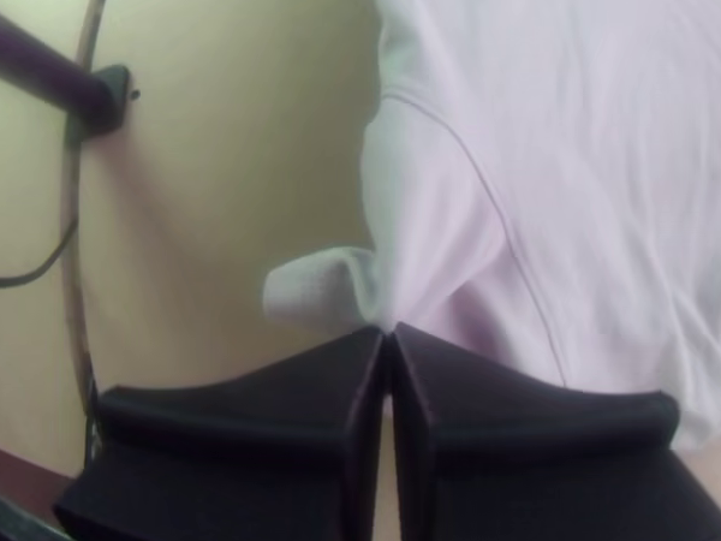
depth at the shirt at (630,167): 7.0 in
